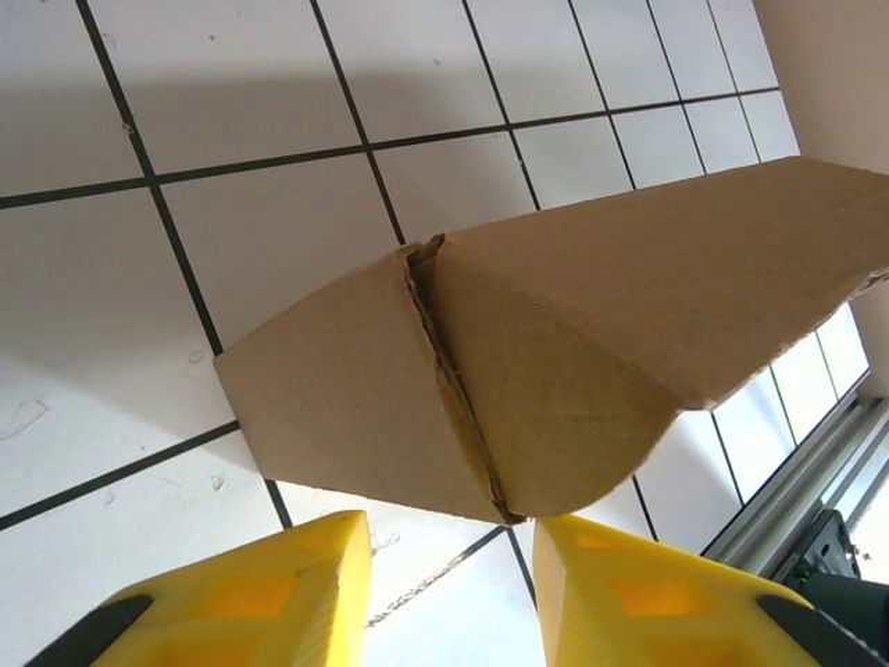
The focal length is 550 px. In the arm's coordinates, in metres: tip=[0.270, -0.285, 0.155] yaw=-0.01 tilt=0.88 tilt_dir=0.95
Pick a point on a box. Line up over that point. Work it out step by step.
Box: at (556, 349)
Going straight down, the gripper lands at: (231, 492)
Offset right in the picture ~ -0.001 m
Offset up in the picture ~ 0.028 m
Picture right, in the arm's axes = (cos(yaw), sin(yaw)) = (cos(-0.01), sin(-0.01)) = (1.000, -0.010)
Picture up, in the arm's axes = (-sin(yaw), cos(yaw)) = (0.010, 1.000)
Move = offset right * picture right + offset up * picture up = -0.001 * (1.000, -0.010) + 0.028 * (0.010, 1.000) = (-0.001, 0.028) m
Goal = tip + move = (0.270, -0.285) + (-0.001, 0.028) = (0.269, -0.257) m
Length of the move = sqrt((-0.001)**2 + 0.028**2) = 0.028 m
Lined up to begin with (within 0.02 m)? 0.028 >= 0.02, so no
